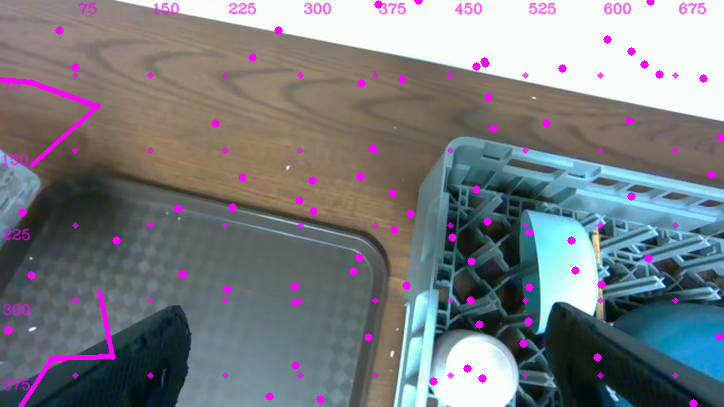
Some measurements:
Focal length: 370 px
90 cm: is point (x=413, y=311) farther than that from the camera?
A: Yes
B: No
B
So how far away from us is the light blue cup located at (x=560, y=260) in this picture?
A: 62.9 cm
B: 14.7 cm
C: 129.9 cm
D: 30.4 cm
D
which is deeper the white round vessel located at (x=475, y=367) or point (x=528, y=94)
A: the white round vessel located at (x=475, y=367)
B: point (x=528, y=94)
B
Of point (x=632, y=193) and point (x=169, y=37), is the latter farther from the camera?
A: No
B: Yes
B
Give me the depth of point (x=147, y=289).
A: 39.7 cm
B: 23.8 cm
A
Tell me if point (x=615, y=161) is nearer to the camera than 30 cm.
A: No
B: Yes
A
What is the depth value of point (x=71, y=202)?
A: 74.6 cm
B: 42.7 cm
B
